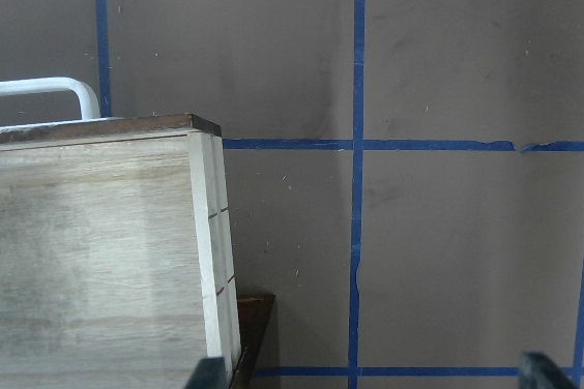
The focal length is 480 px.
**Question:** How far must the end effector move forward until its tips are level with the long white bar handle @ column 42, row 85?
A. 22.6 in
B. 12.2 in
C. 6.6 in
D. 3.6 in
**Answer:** C.

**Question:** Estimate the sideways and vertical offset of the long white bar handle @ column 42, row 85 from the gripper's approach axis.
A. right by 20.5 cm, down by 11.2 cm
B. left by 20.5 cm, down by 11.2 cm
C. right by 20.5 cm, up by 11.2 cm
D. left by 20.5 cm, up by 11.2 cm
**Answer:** D.

